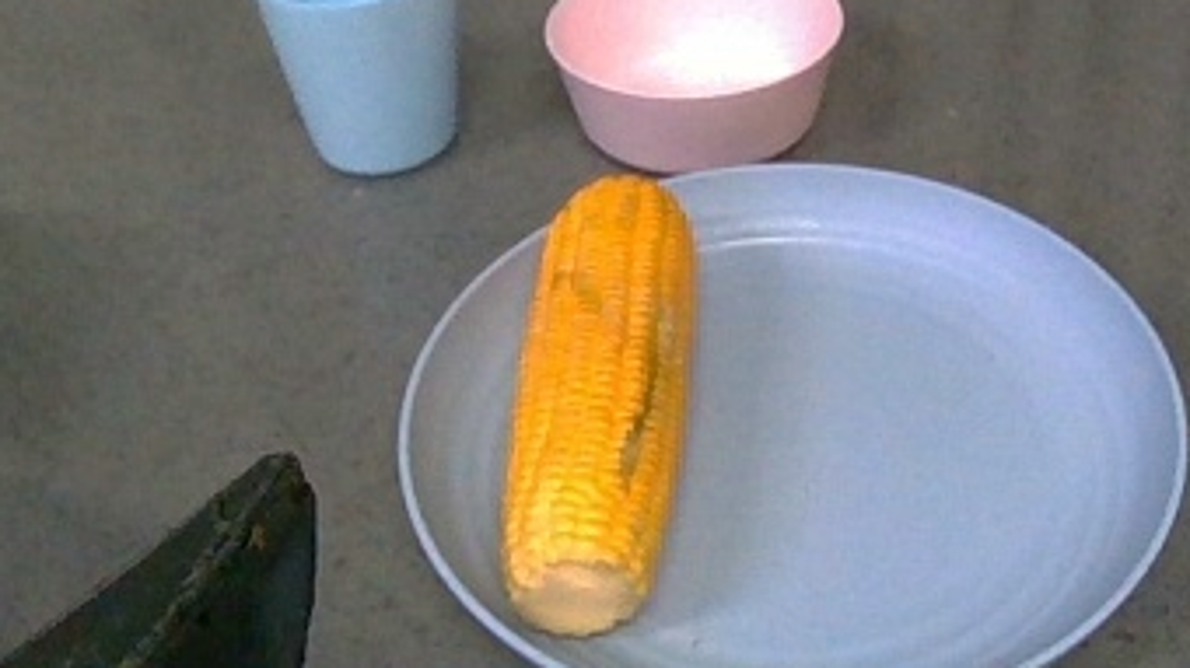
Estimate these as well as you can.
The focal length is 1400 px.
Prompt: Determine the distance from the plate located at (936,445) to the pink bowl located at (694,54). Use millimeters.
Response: 244 millimetres

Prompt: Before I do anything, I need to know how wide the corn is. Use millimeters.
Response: 47 millimetres

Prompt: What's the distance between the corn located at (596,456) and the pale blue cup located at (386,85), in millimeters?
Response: 216 millimetres

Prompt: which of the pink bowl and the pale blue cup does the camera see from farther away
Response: the pink bowl

